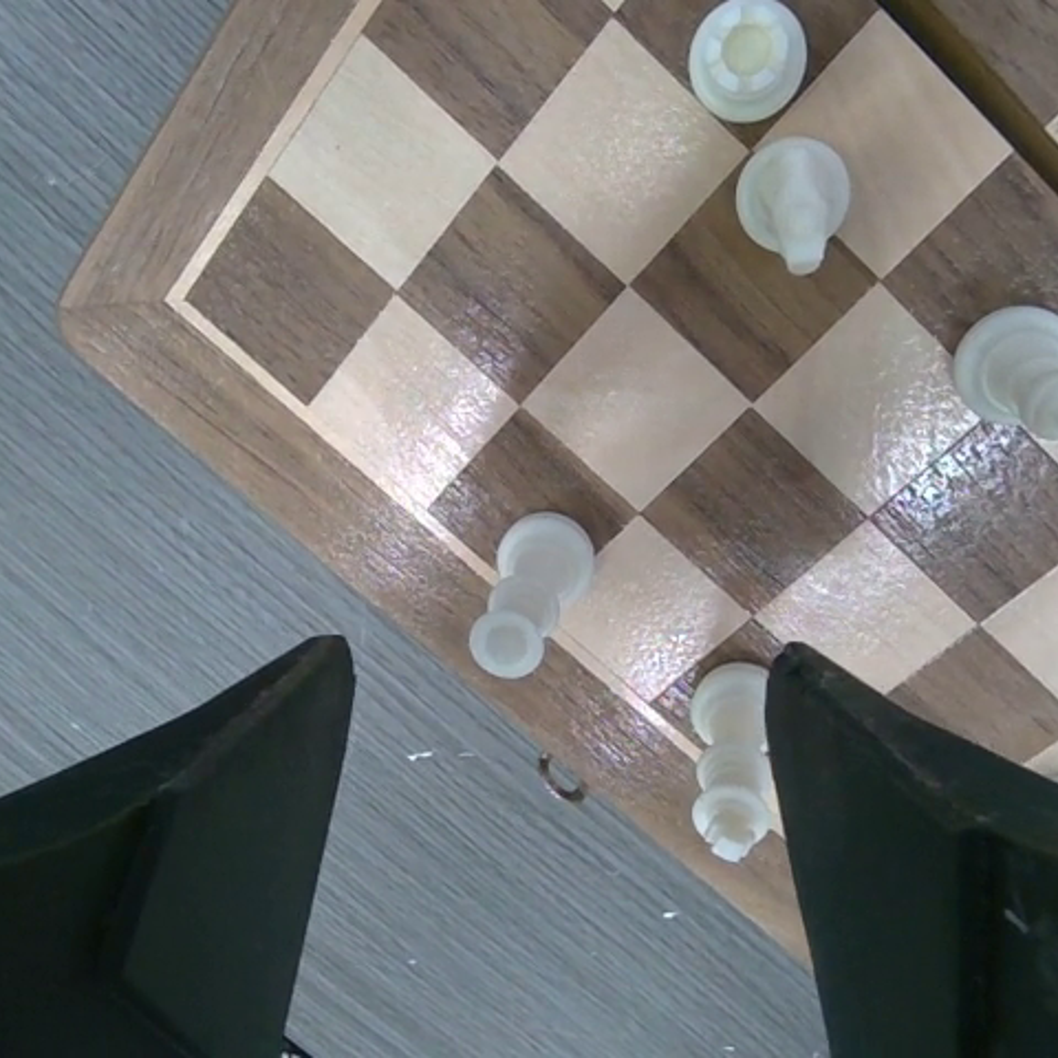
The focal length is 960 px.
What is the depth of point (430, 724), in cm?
24.2
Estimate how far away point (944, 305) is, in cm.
15.9
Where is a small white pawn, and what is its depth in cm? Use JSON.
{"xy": [545, 552], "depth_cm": 17.9}
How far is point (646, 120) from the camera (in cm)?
15.6
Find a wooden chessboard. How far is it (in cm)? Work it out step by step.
Position in the image: (428, 296)
Edges: (565, 763), (1049, 191)
Apparent size = sqrt((1049 - 565)^2 + (763 - 191)^2) = 749 px
Physical size: about 14.2 cm
Depth = focal length * physical size / apparent size = 960 * 14.2 / 749 = 18.2 cm
